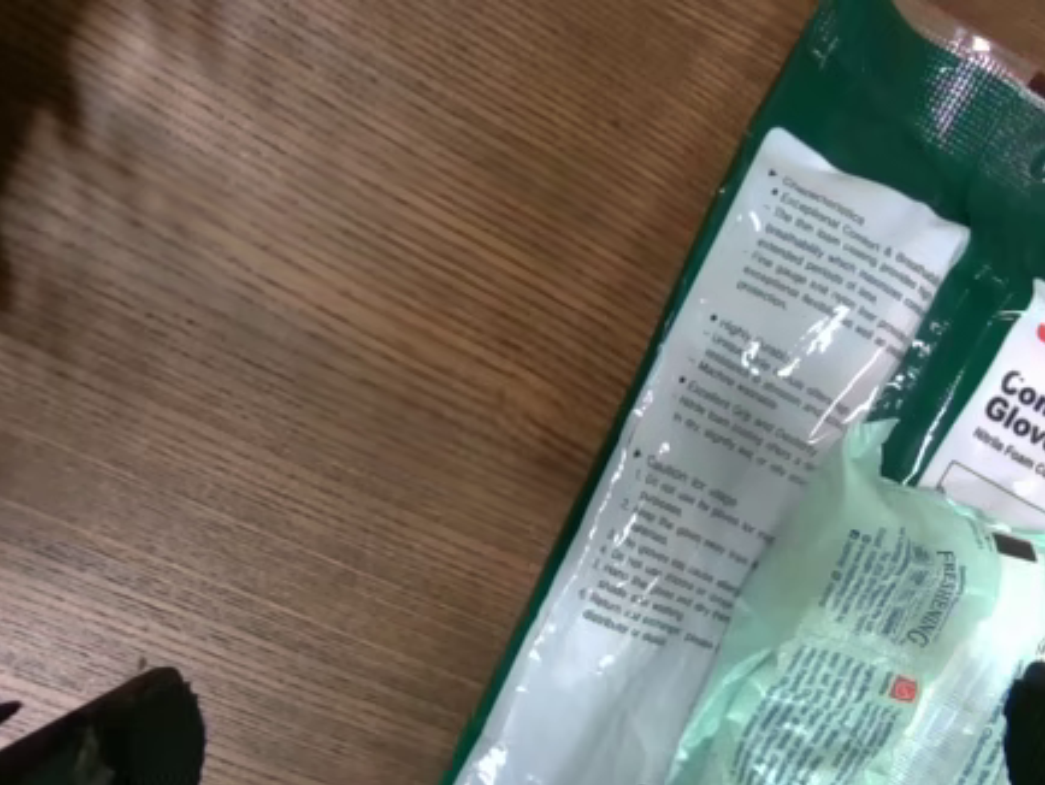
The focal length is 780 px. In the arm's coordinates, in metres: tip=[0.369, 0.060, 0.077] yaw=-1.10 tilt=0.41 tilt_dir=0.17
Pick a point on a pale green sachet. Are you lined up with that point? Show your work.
Pale green sachet: pixel (908, 600)
Going straight down, the gripper lands at: (556, 555)
Error right in the image ≈ 0.065 m
Error up in the image ≈ 0.000 m
Image right, in the arm's axes = (cos(yaw), sin(yaw)) = (cos(-1.10), sin(-1.10)) = (0.454, -0.891)
Image up, in the arm's axes = (-sin(yaw), cos(yaw)) = (0.891, 0.454)
Move = error right × image right + error up × image up = 0.065 × (0.454, -0.891) + 0.000 × (0.891, 0.454) = (0.030, -0.058) m
Goal = tip + move = (0.369, 0.060) + (0.030, -0.058) = (0.399, 0.002) m
Length of the move = √(0.030² + (-0.058)²) = 0.065 m
Lined up (within 0.02 m)? 0.065 ≥ 0.02, so no
